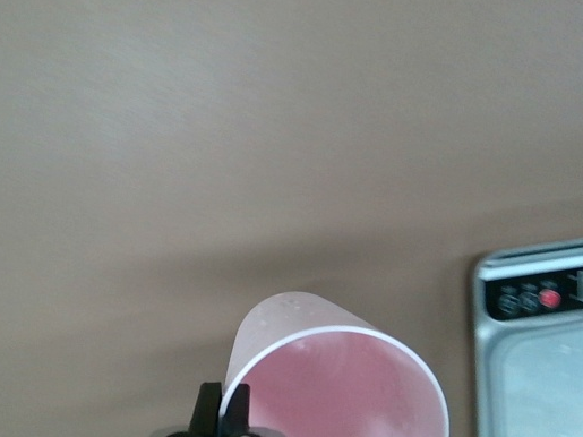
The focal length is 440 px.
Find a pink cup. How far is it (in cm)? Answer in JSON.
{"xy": [332, 380], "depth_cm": 22.1}
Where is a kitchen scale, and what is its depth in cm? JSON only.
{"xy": [540, 296], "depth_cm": 29.5}
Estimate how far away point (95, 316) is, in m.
0.30
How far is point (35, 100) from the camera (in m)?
0.27
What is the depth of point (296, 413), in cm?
21.3
